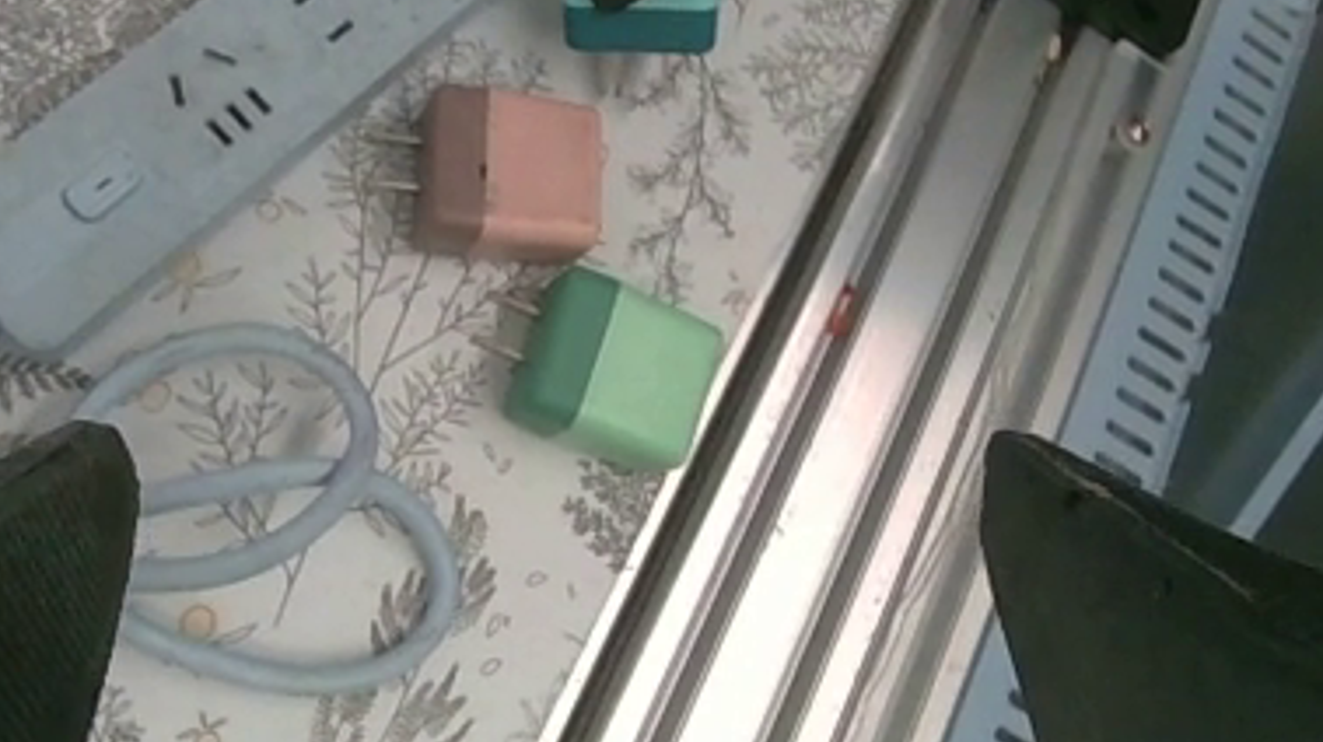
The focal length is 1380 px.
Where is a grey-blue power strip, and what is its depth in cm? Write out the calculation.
Location: (183, 131)
Edges: (182, 16), (292, 162)
Apparent size = √((292 − 182)² + (162 − 16)²) = 183 px
Actual size ≈ 4.5 cm
Distance from the camera = focal length × actual size ÷ apparent size = 1380 × 4.5 ÷ 183 = 33.9 cm
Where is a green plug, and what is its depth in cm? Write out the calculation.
Location: (617, 369)
Edges: (528, 339), (705, 405)
Apparent size = √((705 − 528)² + (405 − 339)²) = 189 px
Actual size ≈ 4.8 cm
Distance from the camera = focal length × actual size ÷ apparent size = 1380 × 4.8 ÷ 189 = 35.0 cm
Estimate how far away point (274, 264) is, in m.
0.357
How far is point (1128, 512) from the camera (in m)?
0.112
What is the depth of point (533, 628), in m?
0.352
